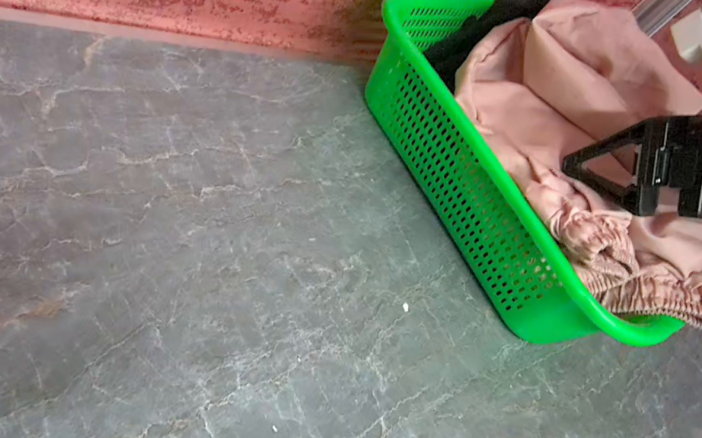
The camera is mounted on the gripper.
Question: Tell me the distance between the camera and the black shorts at (511,3). Answer in cm. Leave out the unit.
Answer: 64.9

Question: Could you estimate how far the spot at (374,419) is from the camera? Answer in cm. Leave out the unit.
Answer: 38.6

Question: Quick one: depth of the bare table at (59,278)? Answer in cm. Leave out the unit.
Answer: 30.3

Question: What's farther from the viewpoint: the spot at (432,164) or the spot at (163,270)?
Answer: spot at (432,164)

